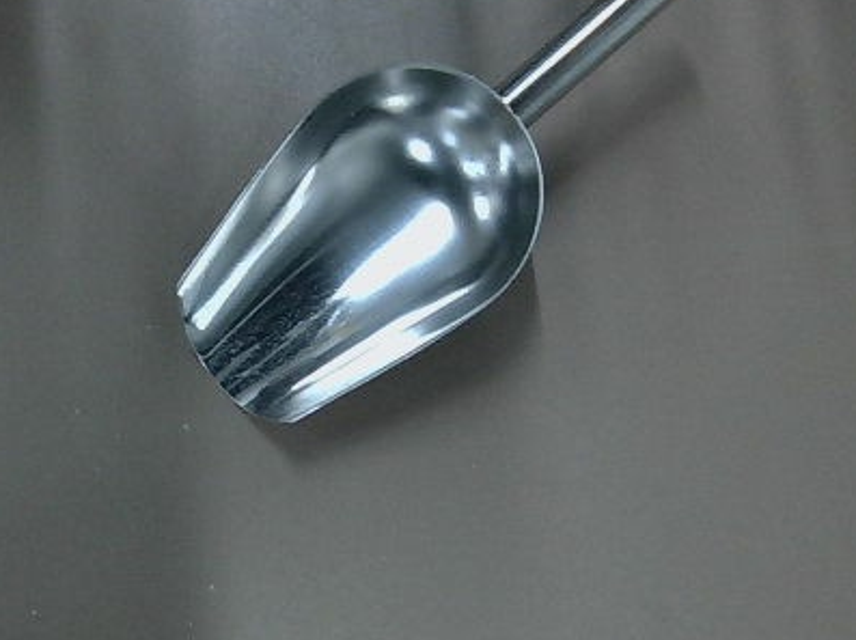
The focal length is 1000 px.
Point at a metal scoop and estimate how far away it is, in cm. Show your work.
Position in the image: (389, 220)
Edge pixels: (407, 67), (529, 250)
Apparent size = sqrt((529 - 407)^2 + (250 - 67)^2) = 220 px
Physical size: about 7.9 cm
Depth = focal length * physical size / apparent size = 1000 * 7.9 / 220 = 35.9 cm
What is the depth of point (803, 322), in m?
0.383
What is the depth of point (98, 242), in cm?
40.1
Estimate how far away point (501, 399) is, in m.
0.386
